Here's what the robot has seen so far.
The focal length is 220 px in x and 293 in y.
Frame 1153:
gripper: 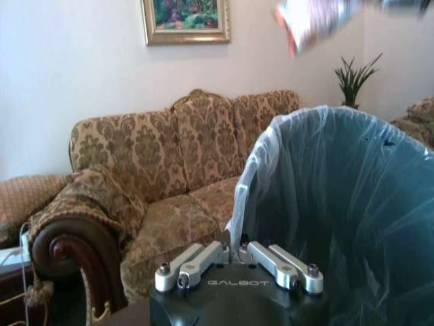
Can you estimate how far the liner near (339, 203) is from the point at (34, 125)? 1.98 meters
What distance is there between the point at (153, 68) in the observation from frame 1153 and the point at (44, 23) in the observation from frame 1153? 0.75 meters
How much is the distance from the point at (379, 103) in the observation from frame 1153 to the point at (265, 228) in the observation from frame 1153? 3.59 meters
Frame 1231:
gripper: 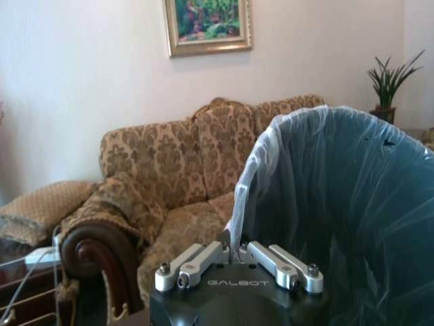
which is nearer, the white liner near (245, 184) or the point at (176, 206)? The white liner near (245, 184)
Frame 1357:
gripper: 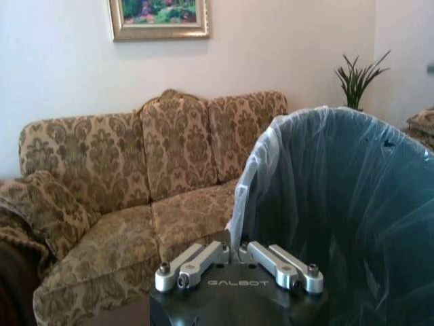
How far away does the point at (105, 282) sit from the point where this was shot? 0.98 meters
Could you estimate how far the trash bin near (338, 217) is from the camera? 0.28 meters
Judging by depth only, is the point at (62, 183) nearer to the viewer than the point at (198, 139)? Yes
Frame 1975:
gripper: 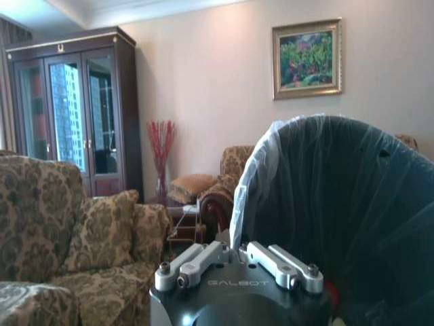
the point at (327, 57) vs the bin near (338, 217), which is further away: The point at (327, 57)
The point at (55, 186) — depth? 1.40 meters
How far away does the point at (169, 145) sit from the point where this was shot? 2.84 meters
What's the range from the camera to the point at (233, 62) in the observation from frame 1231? 2.11 meters
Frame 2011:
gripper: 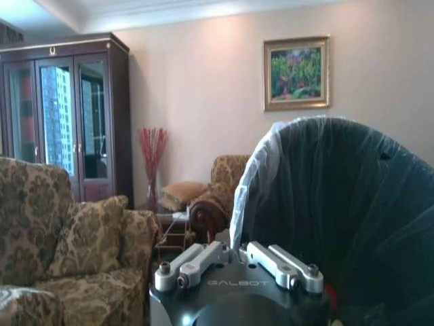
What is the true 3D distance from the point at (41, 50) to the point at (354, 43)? 3.71 meters
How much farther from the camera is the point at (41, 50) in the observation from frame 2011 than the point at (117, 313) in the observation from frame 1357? 1.96 meters
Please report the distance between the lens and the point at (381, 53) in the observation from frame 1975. 2.46 meters
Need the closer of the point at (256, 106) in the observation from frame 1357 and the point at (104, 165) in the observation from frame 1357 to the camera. The point at (104, 165) in the observation from frame 1357
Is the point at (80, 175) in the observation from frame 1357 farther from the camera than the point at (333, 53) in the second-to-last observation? No
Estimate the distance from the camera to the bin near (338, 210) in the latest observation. 0.25 meters
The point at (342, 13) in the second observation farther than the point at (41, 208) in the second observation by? 1.09 meters
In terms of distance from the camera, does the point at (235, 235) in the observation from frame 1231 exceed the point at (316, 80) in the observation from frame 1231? No
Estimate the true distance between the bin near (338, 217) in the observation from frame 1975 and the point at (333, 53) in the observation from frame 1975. 2.76 meters
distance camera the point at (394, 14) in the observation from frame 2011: 2.51 meters
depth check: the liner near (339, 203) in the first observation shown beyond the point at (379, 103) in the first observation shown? No
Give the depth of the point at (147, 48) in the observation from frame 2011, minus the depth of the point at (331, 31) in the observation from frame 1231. 0.55 meters
